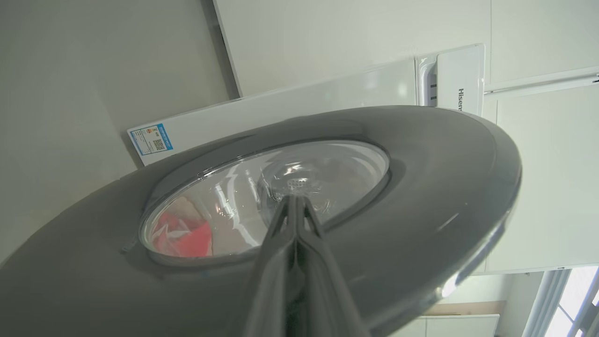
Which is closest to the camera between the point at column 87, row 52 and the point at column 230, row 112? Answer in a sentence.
The point at column 87, row 52 and the point at column 230, row 112 differ in depth, and the closer of them is the point at column 230, row 112.
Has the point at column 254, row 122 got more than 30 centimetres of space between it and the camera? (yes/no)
Yes.
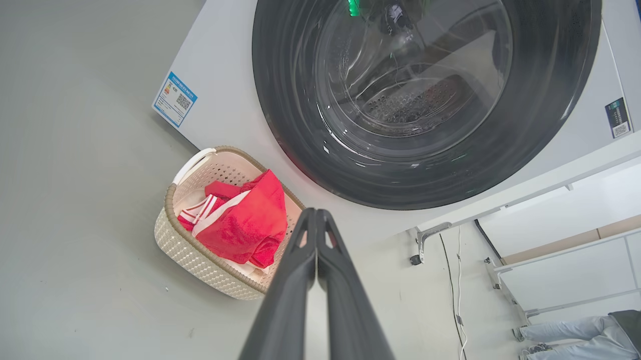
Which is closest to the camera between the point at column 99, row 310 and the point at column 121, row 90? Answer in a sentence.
The point at column 99, row 310 and the point at column 121, row 90 differ in depth, and the closer of them is the point at column 99, row 310.
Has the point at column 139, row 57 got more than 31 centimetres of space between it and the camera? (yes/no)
Yes.
